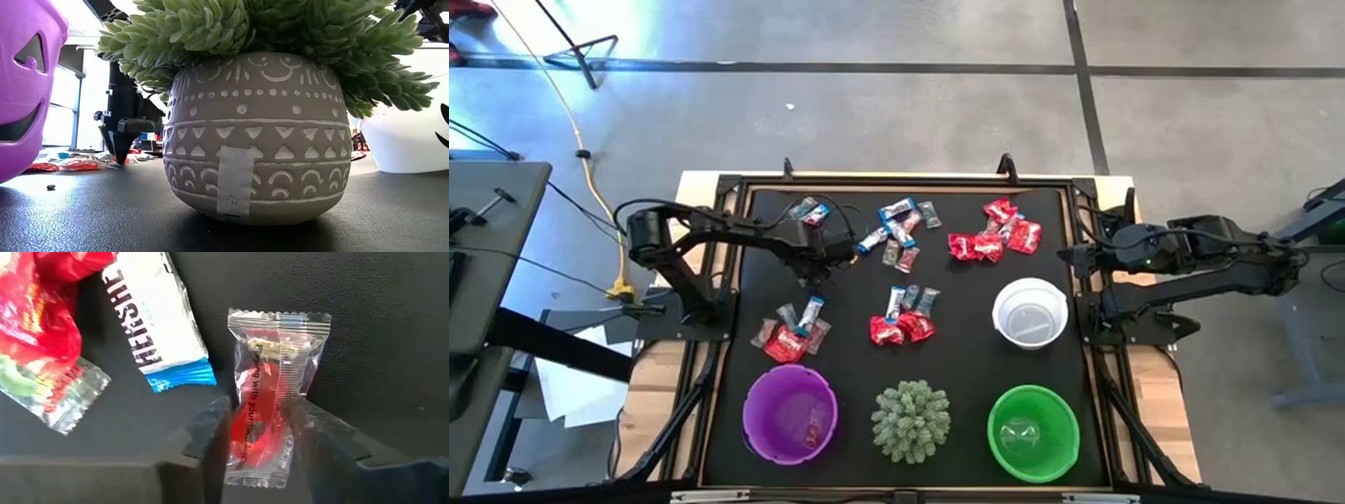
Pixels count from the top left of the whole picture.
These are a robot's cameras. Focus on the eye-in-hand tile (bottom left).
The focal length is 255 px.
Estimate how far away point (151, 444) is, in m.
0.111
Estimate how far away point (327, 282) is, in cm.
7.9
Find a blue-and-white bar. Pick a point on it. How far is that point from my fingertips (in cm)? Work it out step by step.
Where the fingertips would meet: pixel (266, 409), depth ≈ 11.0 cm
Blue-and-white bar: pixel (151, 315), depth ≈ 8.5 cm
Ahead = object depth − fingertip depth = 8.5 − 11.0 = -2.5 cm
Right of the fingertips ≈ -4.1 cm
Down from the fingertips ≈ -3.6 cm
Straight-line distance = √(ahead² + right² + down²) = √((-2.5)² + (-4.1)² + (-3.6)²) = 6.0 cm
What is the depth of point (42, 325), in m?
0.087
